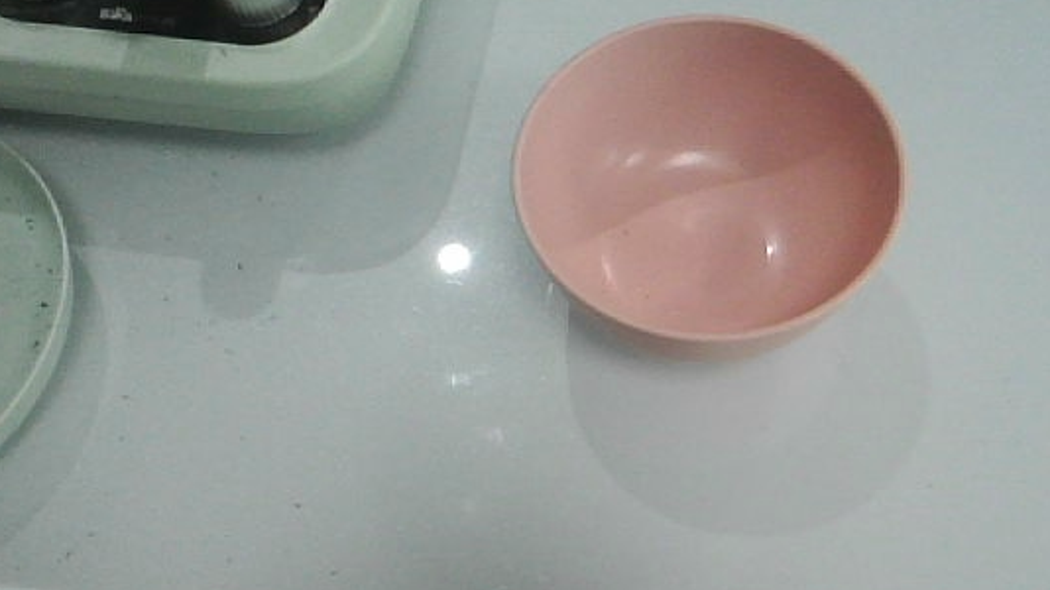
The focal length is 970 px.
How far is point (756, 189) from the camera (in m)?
0.382
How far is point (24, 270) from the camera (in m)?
0.384
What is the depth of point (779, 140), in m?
0.377
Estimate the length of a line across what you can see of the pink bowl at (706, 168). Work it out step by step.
Actual span ≈ 13.3 cm
Edge pixels: (514, 179), (899, 179)
Apparent span = 899 − 514 = 385 px
